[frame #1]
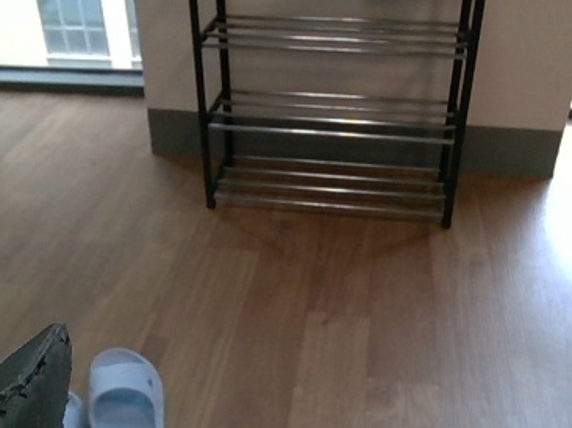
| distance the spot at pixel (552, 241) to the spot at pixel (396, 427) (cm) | 50.5 |
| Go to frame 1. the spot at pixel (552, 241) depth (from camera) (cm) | 107.1 |
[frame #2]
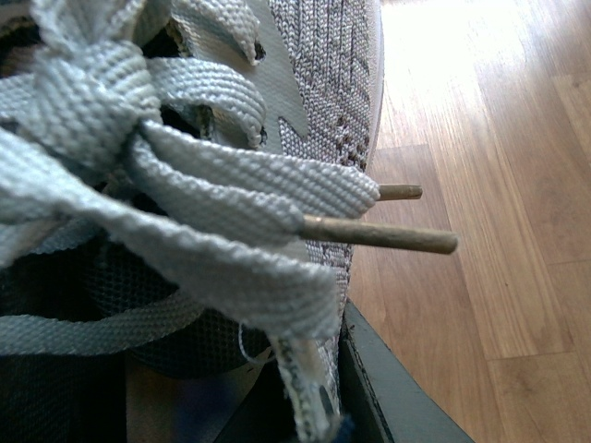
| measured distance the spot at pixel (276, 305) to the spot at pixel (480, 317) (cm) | 52.0 |
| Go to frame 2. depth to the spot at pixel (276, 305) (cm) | 6.5 |
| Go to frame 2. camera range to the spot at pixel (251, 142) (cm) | 7.1 |
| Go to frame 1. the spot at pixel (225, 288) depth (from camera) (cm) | 94.7 |
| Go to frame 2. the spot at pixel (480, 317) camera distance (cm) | 50.3 |
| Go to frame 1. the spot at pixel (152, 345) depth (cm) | 85.0 |
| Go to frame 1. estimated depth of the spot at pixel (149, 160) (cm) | 129.1 |
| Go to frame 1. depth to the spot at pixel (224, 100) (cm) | 123.1 |
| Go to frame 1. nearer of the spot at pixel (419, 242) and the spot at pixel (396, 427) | spot at pixel (396, 427) |
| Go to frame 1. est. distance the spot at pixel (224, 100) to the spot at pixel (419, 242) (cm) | 47.5 |
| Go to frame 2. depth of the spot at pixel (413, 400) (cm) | 6.3 |
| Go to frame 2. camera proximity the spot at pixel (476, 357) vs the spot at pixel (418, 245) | spot at pixel (418, 245) |
